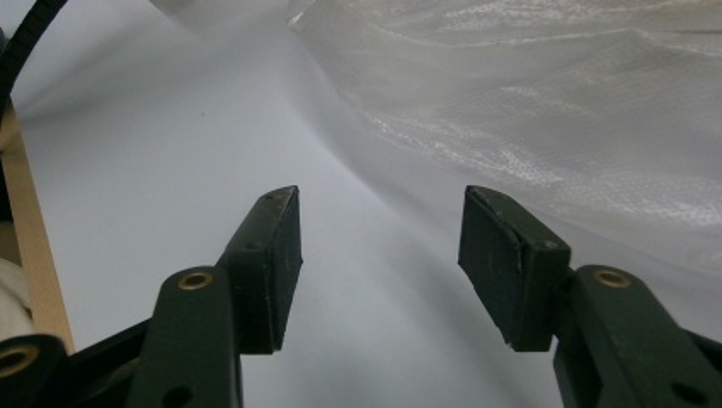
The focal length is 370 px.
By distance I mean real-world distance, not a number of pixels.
Between point x=484, y=107 and point x=230, y=235, the distance is 13cm.
Comparing point x=177, y=43 and point x=130, y=204, the more distant object is point x=177, y=43.
The segment joining point x=50, y=245 and point x=177, y=43 has a length of 16cm.
From where the picture was taken, point x=484, y=107 is about 17cm away.
For point x=126, y=187 versus point x=230, y=235, closer to the camera is point x=230, y=235.
The camera is separated from point x=41, y=106 by 29cm.
The photo places point x=50, y=245 at a depth of 21cm.
